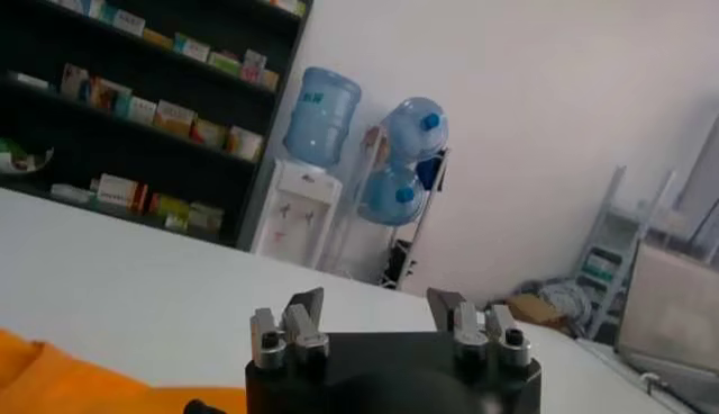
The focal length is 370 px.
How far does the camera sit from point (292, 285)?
0.537 m

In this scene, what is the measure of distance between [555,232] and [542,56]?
1.088 meters

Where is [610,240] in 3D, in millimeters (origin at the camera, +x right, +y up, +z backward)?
(1674, -200, -2470)

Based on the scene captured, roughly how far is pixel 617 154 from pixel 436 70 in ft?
4.481

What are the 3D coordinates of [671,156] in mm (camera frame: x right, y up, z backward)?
(2073, 358, -2452)

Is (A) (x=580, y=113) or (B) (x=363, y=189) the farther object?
(A) (x=580, y=113)

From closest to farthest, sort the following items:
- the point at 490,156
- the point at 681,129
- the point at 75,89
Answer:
the point at 75,89 < the point at 490,156 < the point at 681,129

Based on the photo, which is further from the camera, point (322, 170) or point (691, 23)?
point (691, 23)

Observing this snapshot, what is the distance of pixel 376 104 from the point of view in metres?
1.913

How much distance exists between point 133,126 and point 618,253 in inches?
111.97

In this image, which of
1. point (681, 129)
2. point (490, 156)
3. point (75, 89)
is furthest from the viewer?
point (681, 129)

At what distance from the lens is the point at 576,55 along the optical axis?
210.6 cm

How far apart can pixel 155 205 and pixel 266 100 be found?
2.331ft

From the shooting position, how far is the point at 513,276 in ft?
7.908

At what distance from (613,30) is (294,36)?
1840 millimetres

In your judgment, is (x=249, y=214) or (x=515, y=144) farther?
(x=515, y=144)

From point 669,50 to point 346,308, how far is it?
2.793m

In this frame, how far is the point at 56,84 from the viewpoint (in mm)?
1585

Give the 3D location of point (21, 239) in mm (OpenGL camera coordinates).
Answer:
(-378, -32, -405)

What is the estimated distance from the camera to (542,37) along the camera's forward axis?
6.652 feet

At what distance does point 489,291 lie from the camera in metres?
2.397

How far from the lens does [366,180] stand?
5.600 ft

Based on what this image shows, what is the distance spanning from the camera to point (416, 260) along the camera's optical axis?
220.8cm
